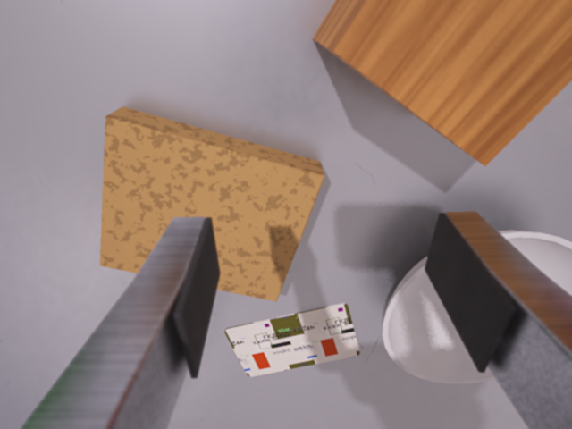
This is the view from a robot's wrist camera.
1. in the picture how much farther away the surface at (342, 298) is than the surface at (428, 59)
Give it in cm. Use a full sentence.
From the viewpoint, the surface at (342, 298) is farther than the surface at (428, 59) by approximately 12.9 cm.
2. What's the distance to the surface at (399, 353) from the camera position (cm)? Use a full sentence.
The camera is separated from the surface at (399, 353) by 21.2 cm.
3. Which is nearer in depth, the card at pixel (294, 340) or the box at pixel (204, 183)? Use a full sentence.
Between the card at pixel (294, 340) and the box at pixel (204, 183), the one closer to the camera is the box.
4. Please report the distance between the lens and the surface at (549, 60). Give it in cm. Use a full sentence.
The range from the camera to the surface at (549, 60) is 9.4 cm.
5. the depth at the surface at (457, 44) (cm)? Use a full sentence.
The distance between the lens and the surface at (457, 44) is 9.1 cm.
6. How far is the surface at (341, 417) from where the picture was taken (cm)? Use a full sentence.
In this image, the depth of the surface at (341, 417) is roughly 29.0 cm.
7. What depth does the camera see the surface at (7, 204) at (cm)? Use a full sentence.
In this image, the depth of the surface at (7, 204) is roughly 18.3 cm.
8. What's the distance between the card at pixel (294, 340) and the box at pixel (204, 183) (cm)? Use a full sentence.
The card at pixel (294, 340) and the box at pixel (204, 183) are 13.9 cm apart.
